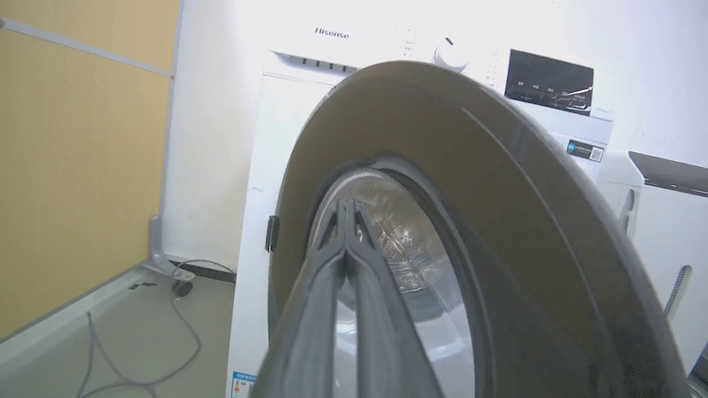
From the camera's viewpoint, the closer of the point at (269, 198) and the point at (613, 31) is the point at (269, 198).
Measured from the camera, the point at (587, 128) is 443 mm away.
Between the point at (235, 214) and the point at (151, 323), the one more in the foreground is the point at (151, 323).
The depth of the point at (615, 46) is 839 mm.
The camera is separated from the point at (118, 177) by 829 mm.
